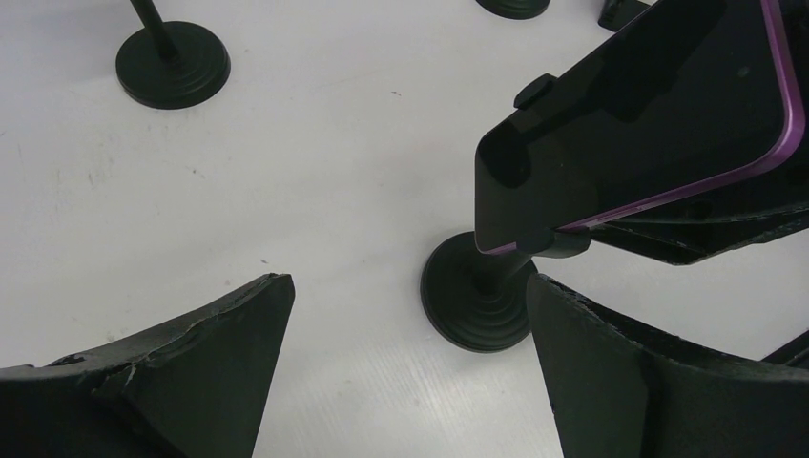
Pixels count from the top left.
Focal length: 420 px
**Question:** In the camera's view, would moving the gripper a little to the right bring it sideways nearer to the purple-edged phone?
**Answer:** yes

**Question:** Turning the picture 90 degrees clockwise into portrait, which half would hold the purple-edged phone, the bottom or top?
**Answer:** bottom

**Question:** If the phone stand at pixel column 173, row 61 were pushed sideways toward the image's nearest edge, would it go left or right?
**Answer:** left

